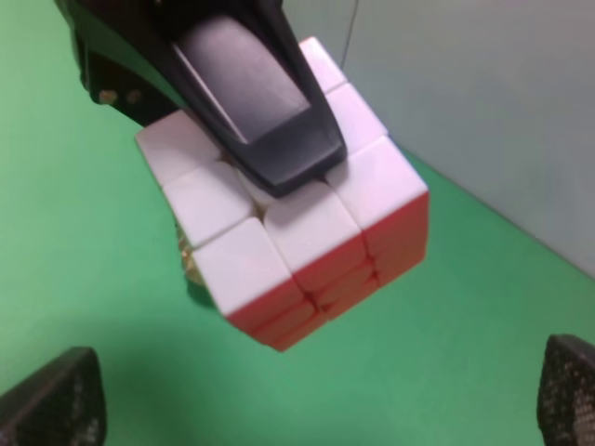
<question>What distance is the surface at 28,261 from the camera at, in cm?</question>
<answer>39.6 cm</answer>
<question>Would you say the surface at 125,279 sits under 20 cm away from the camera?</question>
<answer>No</answer>
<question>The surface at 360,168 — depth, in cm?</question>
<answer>16.0 cm</answer>
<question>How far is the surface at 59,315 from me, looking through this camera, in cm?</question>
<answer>37.5 cm</answer>
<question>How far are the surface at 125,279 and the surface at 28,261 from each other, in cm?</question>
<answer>6.7 cm</answer>
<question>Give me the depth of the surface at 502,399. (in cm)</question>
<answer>40.3 cm</answer>
